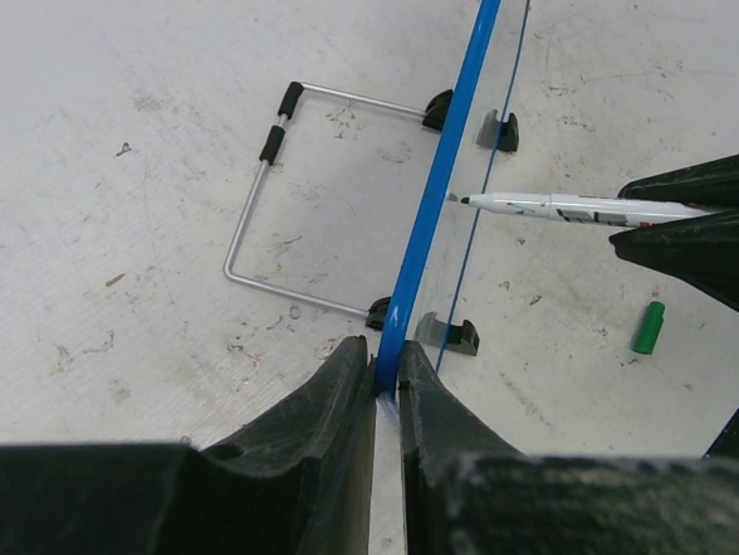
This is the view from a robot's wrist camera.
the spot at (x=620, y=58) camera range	46 centimetres
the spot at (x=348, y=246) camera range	37 centimetres
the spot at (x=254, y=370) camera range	34 centimetres
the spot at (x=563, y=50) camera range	45 centimetres
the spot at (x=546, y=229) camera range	40 centimetres
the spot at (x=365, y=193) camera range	39 centimetres
